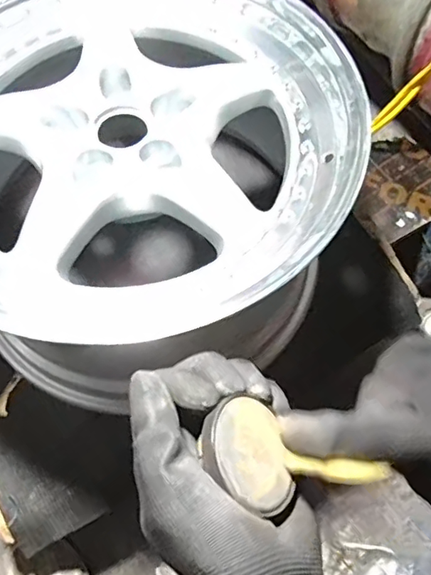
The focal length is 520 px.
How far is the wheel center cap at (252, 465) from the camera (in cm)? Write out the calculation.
Edges: (232, 396), (269, 520)
True span ≈ 6.3 cm
Span in the image = sqrt((269 - 232)^2 + (520 - 396)^2) = 129 px
Distance from the camera = focal length * true span / span in the image = 520 * 6.3 / 129 = 25.4 cm
